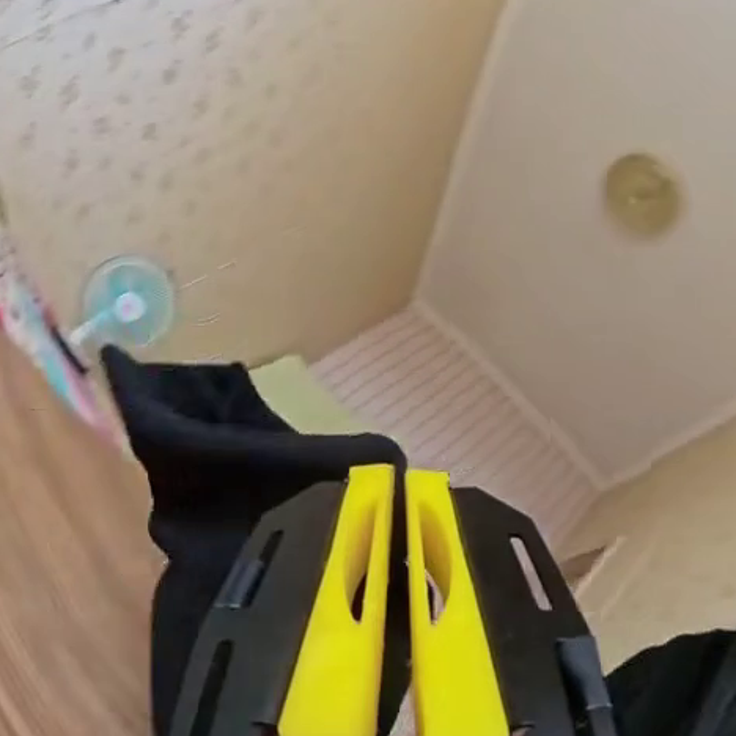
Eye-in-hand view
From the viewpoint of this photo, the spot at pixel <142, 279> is 1.74 m away.
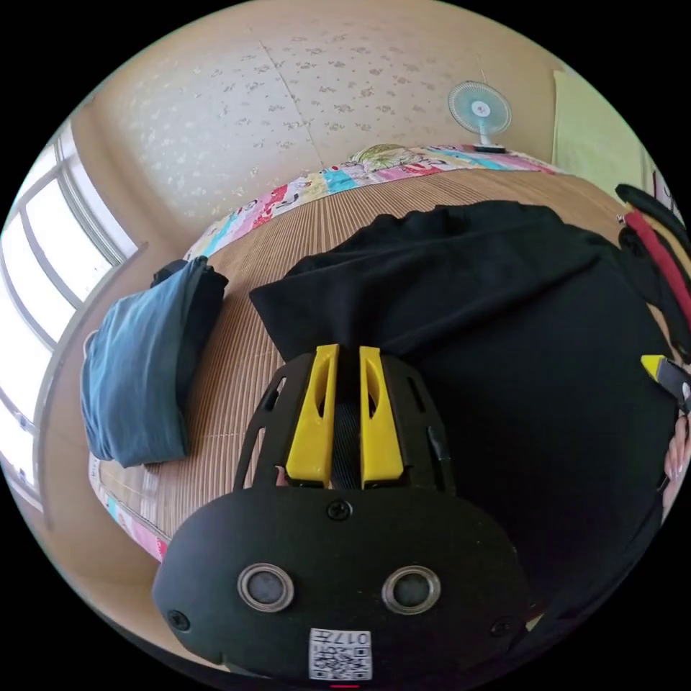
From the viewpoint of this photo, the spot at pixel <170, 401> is 0.20 m away.
